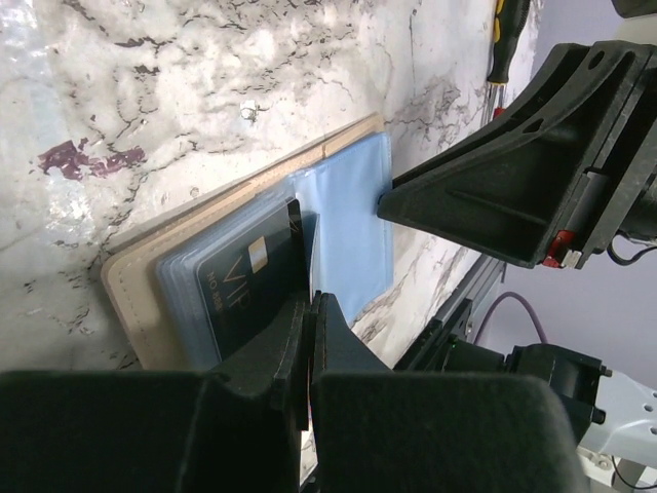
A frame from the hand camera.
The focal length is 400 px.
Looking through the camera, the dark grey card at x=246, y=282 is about 13.5 centimeters away.
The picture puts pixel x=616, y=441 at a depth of 33.3 centimeters.
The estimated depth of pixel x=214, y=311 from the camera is 12.4 centimeters.
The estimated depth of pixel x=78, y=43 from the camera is 9.0 centimeters.
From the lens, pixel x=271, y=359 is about 8.4 centimeters away.
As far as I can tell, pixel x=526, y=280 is 67.2 centimeters from the camera.
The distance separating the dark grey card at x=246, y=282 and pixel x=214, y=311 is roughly 1.6 centimeters.
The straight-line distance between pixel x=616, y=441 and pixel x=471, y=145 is 29.6 centimeters.
